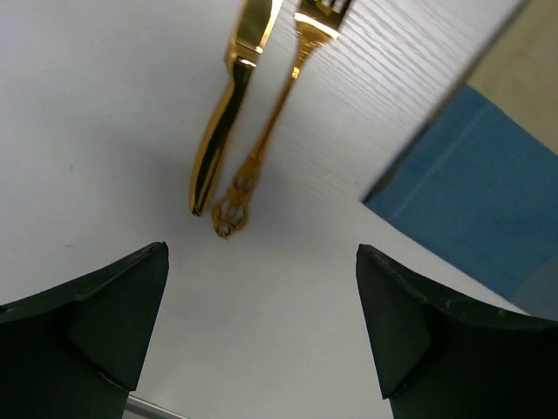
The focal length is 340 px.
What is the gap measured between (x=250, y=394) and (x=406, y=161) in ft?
0.848

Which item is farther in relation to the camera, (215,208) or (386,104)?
(215,208)

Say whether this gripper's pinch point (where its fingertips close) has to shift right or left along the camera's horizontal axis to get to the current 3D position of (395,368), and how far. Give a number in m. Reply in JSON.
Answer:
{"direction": "right", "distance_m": 0.042}

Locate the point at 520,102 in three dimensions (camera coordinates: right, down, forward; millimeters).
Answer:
(150, -67, 204)

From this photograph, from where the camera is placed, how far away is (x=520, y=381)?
54mm

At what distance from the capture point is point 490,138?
0.702 ft

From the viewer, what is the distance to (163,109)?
0.215m

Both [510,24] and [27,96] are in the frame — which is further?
[27,96]

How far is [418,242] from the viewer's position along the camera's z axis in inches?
9.78

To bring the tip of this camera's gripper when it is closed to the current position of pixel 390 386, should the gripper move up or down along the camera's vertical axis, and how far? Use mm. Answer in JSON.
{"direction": "down", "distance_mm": 37}

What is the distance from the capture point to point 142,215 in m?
0.248

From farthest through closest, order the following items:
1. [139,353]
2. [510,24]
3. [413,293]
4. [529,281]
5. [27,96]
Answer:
1. [529,281]
2. [27,96]
3. [510,24]
4. [139,353]
5. [413,293]

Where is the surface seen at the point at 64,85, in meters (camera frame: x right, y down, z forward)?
(-0.129, -0.079, 0.210)

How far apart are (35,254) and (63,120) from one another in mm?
114

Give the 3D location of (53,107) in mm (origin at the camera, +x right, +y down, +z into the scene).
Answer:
(-140, -67, 216)

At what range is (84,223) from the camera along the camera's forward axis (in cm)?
25.1

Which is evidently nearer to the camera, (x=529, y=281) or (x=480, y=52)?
(x=480, y=52)

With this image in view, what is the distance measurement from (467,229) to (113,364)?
9.28 inches

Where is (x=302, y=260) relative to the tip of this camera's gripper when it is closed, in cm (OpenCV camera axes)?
(2.8, 1.9, 11.1)

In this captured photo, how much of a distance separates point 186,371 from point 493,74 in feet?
1.090

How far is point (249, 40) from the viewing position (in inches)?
7.69

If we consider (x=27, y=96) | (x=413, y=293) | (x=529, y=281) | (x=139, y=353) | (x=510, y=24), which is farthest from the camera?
(x=529, y=281)

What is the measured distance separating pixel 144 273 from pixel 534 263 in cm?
27.5

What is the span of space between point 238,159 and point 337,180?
68 mm

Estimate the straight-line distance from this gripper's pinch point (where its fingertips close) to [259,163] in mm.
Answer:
93

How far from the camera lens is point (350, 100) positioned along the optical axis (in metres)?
0.209

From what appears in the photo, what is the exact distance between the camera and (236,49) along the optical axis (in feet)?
0.648
